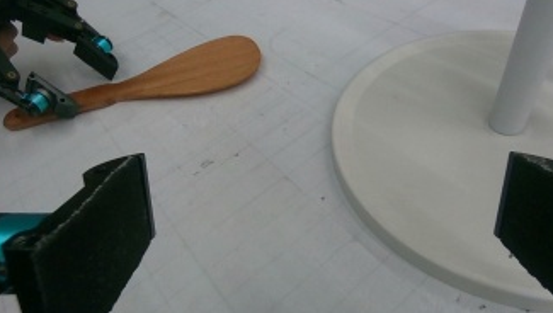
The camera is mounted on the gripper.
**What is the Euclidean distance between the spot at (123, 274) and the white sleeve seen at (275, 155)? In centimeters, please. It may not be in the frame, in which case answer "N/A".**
N/A

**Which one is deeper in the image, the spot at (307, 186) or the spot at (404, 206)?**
I'd go with the spot at (307, 186).

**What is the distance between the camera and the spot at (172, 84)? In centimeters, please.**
I'd estimate 30.7 centimeters.

